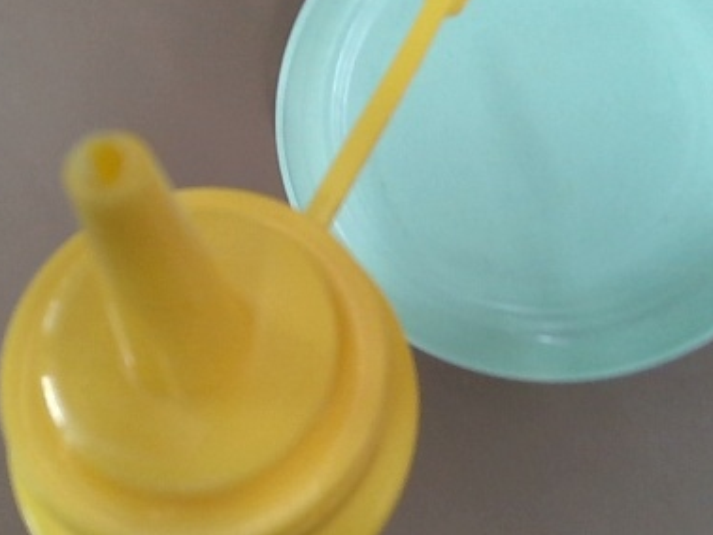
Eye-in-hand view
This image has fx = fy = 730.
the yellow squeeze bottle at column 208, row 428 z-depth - 7.9 cm.
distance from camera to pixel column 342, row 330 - 8.9 cm.
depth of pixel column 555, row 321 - 32.5 cm.
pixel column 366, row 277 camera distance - 9.4 cm.
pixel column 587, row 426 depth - 35.2 cm.
